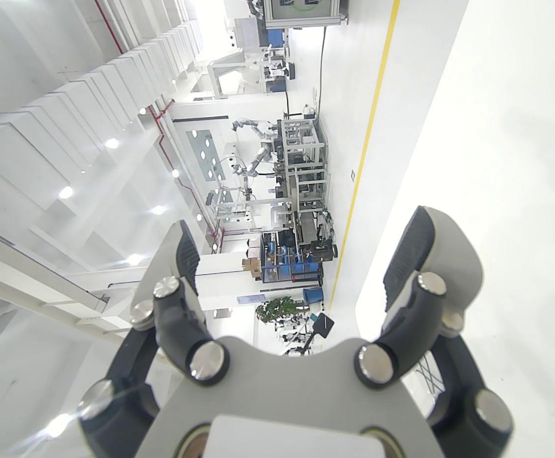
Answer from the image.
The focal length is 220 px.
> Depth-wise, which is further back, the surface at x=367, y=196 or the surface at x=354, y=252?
the surface at x=354, y=252
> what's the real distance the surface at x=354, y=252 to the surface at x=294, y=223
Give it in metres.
1.74 m
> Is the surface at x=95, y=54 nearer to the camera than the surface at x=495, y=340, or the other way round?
the surface at x=495, y=340
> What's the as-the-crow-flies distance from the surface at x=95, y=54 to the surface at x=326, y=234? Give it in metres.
5.20 m
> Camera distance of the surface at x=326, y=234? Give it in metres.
4.43 m
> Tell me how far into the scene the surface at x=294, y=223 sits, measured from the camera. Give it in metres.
4.61 m
